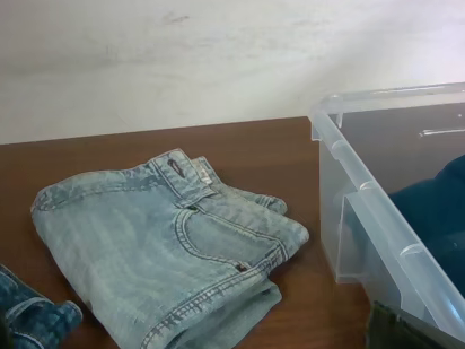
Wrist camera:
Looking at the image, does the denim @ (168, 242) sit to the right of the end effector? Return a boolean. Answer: False
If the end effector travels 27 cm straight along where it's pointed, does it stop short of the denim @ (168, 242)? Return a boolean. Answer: False
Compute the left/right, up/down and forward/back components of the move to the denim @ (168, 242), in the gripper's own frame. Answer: 2.0 cm to the left / 11.5 cm down / 21.0 cm forward
